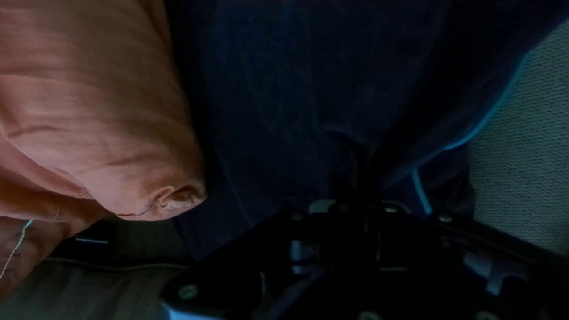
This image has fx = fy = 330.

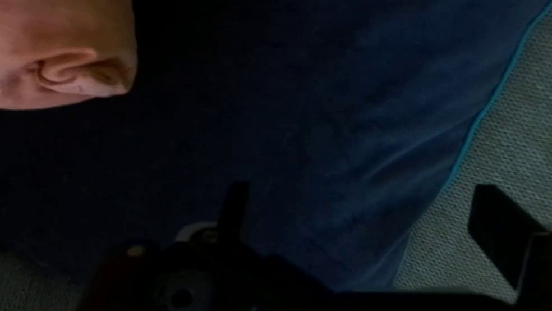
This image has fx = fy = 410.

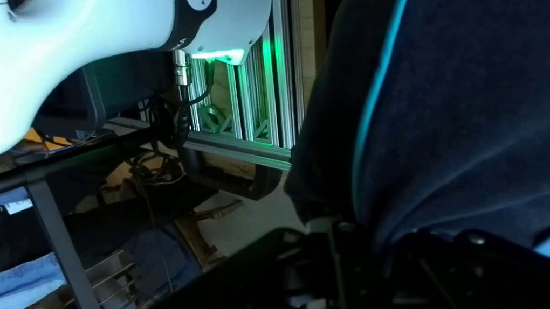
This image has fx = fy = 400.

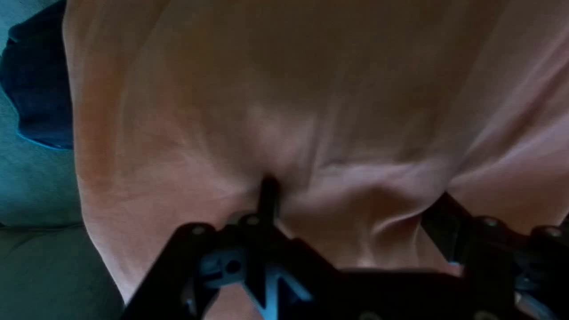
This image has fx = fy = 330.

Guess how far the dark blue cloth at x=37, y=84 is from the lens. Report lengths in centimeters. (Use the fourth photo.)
33
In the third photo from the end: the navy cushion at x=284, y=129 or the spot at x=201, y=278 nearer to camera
spot at x=201, y=278
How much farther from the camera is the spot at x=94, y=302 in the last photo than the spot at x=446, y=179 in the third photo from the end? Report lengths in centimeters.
42
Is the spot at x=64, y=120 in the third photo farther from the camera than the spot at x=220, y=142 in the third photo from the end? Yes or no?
yes
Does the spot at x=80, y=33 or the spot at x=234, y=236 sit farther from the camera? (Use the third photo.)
spot at x=234, y=236
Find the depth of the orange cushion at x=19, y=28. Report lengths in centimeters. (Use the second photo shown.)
14
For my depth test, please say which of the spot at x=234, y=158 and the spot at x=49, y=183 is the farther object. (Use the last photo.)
spot at x=49, y=183
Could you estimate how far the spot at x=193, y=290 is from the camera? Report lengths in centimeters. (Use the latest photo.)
9
